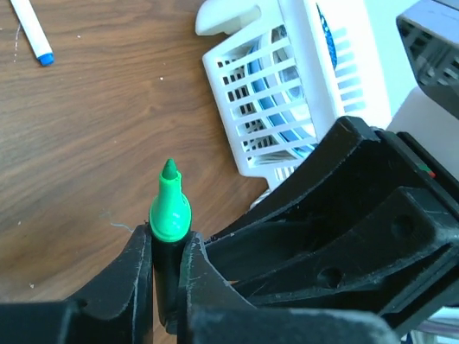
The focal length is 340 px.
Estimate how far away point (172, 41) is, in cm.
40.9
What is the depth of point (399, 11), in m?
0.58
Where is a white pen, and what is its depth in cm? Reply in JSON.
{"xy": [21, 3], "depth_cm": 26.1}
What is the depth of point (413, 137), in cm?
14.3
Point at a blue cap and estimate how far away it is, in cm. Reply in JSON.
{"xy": [47, 59], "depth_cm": 27.3}
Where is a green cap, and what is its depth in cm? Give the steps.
Location: (170, 207)
Opposite edges: (153, 200), (188, 200)
Apparent span = 188 - 153 = 35 px
Actual span ≈ 1.4 cm
Distance = focal length × actual span / apparent span = 340 × 1.4 / 35 = 13.6 cm
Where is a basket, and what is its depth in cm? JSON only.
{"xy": [296, 66], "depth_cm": 35.6}
